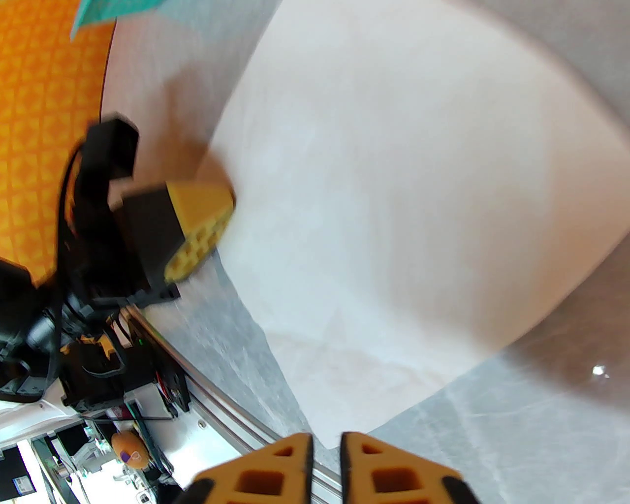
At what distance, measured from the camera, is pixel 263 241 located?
0.18 meters

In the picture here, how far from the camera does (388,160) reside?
124 mm

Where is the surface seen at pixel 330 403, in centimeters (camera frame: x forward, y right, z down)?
(17.9, 0.6, 7.6)

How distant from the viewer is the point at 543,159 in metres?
0.08

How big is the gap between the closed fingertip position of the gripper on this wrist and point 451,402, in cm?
6.7

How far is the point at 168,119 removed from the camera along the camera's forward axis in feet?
0.81

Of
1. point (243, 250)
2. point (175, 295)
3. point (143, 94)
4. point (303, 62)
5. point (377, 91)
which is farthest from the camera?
point (143, 94)

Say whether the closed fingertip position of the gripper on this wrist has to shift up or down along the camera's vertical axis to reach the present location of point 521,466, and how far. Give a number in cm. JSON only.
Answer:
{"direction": "down", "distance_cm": 3.9}

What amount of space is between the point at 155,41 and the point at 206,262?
0.871 ft

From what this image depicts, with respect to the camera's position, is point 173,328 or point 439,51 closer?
point 439,51

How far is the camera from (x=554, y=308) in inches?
3.62

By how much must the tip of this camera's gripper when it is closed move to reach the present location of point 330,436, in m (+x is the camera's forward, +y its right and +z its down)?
(0.097, 0.005, 0.054)

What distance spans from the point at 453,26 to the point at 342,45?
53mm

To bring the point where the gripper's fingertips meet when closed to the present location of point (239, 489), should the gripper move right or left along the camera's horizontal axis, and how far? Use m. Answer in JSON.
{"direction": "left", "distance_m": 0.020}

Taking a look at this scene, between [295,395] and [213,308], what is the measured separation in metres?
0.10

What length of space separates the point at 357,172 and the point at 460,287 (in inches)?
2.47

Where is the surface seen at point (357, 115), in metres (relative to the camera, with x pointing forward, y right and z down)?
(0.127, 0.016, -0.065)

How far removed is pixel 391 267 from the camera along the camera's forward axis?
13.4 centimetres

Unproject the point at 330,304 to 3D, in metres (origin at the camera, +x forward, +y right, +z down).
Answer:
(0.161, 0.006, 0.017)

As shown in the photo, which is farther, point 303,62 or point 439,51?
point 303,62

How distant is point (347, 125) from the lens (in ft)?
0.43

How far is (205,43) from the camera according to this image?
0.19 metres

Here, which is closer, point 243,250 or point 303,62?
point 303,62

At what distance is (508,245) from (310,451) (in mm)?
91

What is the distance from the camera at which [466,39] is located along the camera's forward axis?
0.09m

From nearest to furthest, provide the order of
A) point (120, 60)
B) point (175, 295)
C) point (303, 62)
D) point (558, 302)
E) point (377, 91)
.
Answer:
1. point (558, 302)
2. point (377, 91)
3. point (303, 62)
4. point (175, 295)
5. point (120, 60)

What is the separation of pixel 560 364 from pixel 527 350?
0.02m
